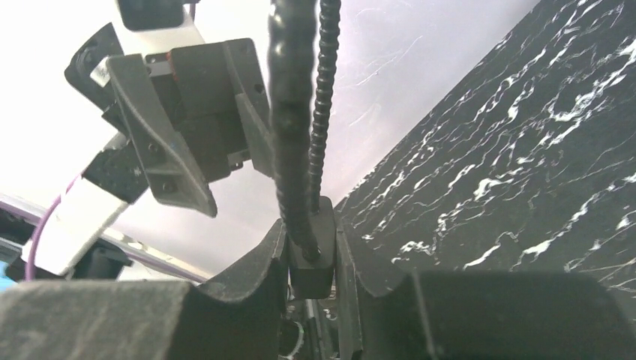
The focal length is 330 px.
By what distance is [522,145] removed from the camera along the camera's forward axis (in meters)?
0.469

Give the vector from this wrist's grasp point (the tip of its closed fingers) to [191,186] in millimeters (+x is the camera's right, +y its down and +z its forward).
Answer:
(-75, -17, 48)

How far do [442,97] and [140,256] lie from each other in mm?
793

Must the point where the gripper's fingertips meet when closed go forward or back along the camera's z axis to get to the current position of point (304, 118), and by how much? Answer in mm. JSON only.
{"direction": "back", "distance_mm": 75}

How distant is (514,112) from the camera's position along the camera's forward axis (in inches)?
20.12

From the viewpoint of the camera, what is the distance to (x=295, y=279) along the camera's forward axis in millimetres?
124

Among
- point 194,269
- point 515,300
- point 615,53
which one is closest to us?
point 515,300

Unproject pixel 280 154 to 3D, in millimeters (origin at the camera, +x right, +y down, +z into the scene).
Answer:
(-10, -7, 81)

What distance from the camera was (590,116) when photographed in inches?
16.31

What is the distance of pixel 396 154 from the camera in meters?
0.699

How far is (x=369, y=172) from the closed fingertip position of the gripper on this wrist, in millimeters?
606

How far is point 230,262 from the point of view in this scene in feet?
3.001

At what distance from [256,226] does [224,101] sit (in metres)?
0.646

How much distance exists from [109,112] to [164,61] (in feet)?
0.327

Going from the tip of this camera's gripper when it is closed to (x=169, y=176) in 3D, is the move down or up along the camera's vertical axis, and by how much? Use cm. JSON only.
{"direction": "up", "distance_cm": 2.4}

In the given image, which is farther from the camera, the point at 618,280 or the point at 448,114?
the point at 448,114

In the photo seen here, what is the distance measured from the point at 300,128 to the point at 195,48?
0.640ft

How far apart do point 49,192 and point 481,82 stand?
3.087ft

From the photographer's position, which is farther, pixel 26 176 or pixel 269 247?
pixel 26 176

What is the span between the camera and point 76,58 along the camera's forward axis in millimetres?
263

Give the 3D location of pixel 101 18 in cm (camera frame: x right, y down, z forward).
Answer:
(-38.2, -29.0, 56.5)

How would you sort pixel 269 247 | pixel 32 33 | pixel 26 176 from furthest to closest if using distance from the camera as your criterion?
pixel 26 176 > pixel 32 33 > pixel 269 247

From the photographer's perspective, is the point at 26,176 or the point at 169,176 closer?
the point at 169,176

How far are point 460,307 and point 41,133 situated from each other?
85.4cm

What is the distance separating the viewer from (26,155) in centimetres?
67.2

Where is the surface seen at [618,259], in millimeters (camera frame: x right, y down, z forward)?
(296, 75, 318)

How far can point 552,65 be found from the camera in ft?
1.655
